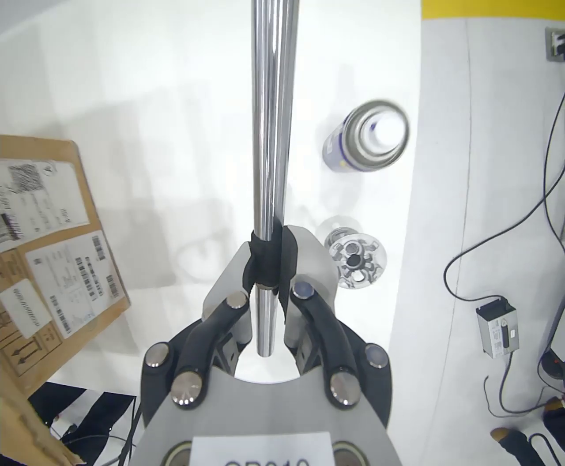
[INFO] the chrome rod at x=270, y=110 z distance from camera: 0.081 m
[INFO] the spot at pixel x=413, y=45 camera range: 0.187 m
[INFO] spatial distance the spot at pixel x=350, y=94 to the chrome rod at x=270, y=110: 0.171 m
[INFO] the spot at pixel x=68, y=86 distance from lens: 0.221 m
